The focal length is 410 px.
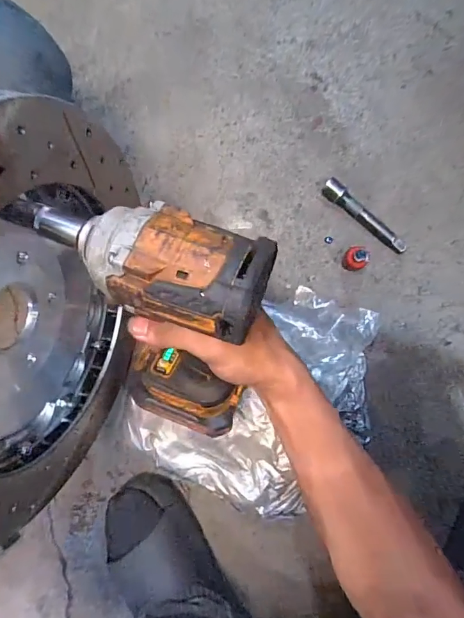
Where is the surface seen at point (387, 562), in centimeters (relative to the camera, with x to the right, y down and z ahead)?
(11.7, 19.0, 30.5)

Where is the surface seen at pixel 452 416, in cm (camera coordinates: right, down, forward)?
(26.5, 12.9, 48.9)

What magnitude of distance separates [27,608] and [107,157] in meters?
0.631

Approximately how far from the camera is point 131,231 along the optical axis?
0.808 feet

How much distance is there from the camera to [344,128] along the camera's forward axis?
50.5 cm

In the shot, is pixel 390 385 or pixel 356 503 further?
pixel 390 385

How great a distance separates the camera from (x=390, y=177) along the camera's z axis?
1.622ft

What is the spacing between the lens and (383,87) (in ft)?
1.620

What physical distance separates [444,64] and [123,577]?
0.732 metres

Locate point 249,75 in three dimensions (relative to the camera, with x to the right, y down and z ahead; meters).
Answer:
(0.023, -0.304, 0.527)

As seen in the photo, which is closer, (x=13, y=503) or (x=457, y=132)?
(x=13, y=503)

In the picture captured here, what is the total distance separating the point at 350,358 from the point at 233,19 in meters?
0.459

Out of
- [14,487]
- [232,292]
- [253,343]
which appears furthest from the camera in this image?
[14,487]

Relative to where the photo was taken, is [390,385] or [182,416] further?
[390,385]

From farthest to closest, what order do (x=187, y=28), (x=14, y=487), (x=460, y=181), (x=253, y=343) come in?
(x=187, y=28) > (x=460, y=181) > (x=14, y=487) > (x=253, y=343)

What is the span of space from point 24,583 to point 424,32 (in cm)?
89.9

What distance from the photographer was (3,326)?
1.226 ft

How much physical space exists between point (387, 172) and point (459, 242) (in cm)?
12.0

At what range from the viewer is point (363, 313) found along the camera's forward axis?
454mm

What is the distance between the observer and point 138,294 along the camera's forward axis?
25.0 cm

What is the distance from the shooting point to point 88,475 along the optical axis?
1.854ft

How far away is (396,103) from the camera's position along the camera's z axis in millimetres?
491

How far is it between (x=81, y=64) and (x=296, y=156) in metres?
0.329
